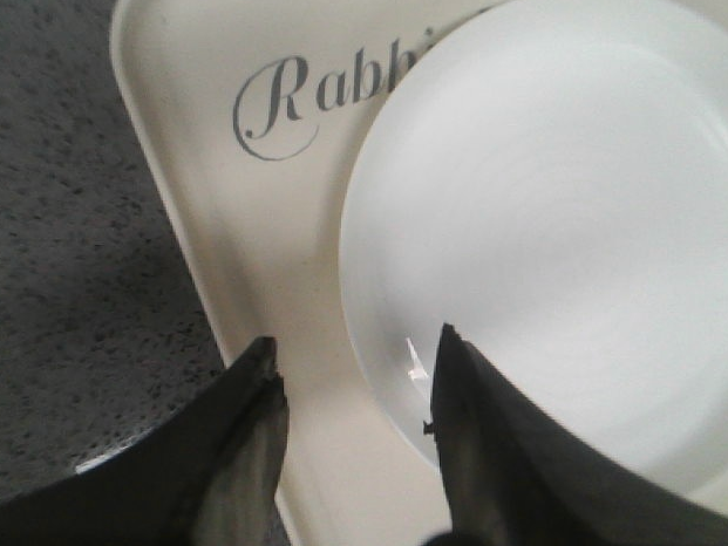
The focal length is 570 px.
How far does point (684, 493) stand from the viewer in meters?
0.22

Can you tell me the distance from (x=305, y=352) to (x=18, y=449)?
9.4 cm

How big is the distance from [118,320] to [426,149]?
11.7 centimetres

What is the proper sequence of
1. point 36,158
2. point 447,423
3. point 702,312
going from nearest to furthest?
point 447,423 < point 36,158 < point 702,312

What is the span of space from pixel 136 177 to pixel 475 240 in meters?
0.12

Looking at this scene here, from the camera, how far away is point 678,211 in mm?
218

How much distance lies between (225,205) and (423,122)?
2.87 inches

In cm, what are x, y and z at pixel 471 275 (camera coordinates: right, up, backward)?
(3.8, -0.1, -20.4)

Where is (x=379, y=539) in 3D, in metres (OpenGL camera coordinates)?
(0.005, -0.092, -0.204)

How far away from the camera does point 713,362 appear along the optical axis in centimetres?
22.1

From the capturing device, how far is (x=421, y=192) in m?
0.20

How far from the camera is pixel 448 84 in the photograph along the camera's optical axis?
0.633 ft

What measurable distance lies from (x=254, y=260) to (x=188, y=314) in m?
0.03

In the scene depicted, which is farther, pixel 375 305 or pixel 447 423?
pixel 375 305

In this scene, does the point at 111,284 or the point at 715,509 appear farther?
the point at 715,509

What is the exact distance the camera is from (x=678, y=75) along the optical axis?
0.695 feet

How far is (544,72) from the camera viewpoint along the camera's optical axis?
205mm

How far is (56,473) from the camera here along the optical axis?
18.7 cm

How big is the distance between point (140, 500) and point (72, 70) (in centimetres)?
16.3

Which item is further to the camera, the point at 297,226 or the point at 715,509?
the point at 715,509

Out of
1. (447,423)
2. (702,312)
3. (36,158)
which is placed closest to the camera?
(447,423)

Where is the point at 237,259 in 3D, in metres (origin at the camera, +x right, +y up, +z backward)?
(-0.042, 0.005, -0.193)

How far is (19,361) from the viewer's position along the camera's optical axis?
0.604 feet
